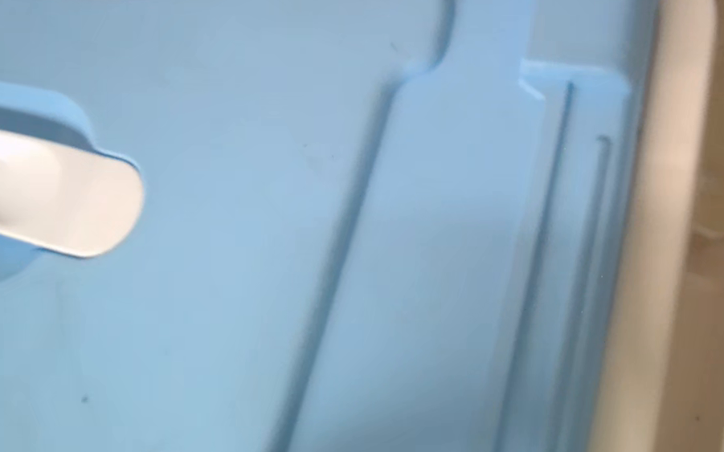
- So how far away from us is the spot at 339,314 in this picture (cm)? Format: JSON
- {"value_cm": 10.9}
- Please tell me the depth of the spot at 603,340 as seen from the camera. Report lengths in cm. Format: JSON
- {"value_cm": 8.8}
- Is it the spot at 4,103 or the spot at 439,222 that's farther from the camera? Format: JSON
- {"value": "spot at 4,103"}
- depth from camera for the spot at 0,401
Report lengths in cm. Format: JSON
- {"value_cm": 12.9}
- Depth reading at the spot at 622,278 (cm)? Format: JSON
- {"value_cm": 9.2}
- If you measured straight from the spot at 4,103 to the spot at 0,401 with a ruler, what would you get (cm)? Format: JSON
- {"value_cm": 7.9}
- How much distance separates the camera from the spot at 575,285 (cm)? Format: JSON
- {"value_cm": 9.1}
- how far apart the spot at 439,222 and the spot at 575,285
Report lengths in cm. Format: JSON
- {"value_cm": 3.0}
